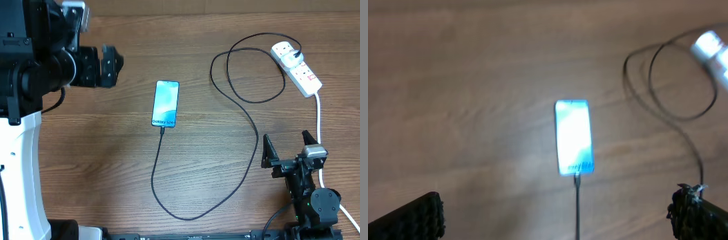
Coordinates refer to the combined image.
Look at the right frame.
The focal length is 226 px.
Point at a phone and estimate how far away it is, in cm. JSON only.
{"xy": [574, 137], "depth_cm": 48.6}
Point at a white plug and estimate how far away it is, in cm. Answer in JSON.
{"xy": [709, 43], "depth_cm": 56.1}
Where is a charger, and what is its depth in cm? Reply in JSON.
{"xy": [577, 208], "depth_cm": 46.0}
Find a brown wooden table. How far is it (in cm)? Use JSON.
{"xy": [454, 83], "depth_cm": 48.4}
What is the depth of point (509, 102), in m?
0.49
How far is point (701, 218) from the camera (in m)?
0.07
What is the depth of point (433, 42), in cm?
49.8
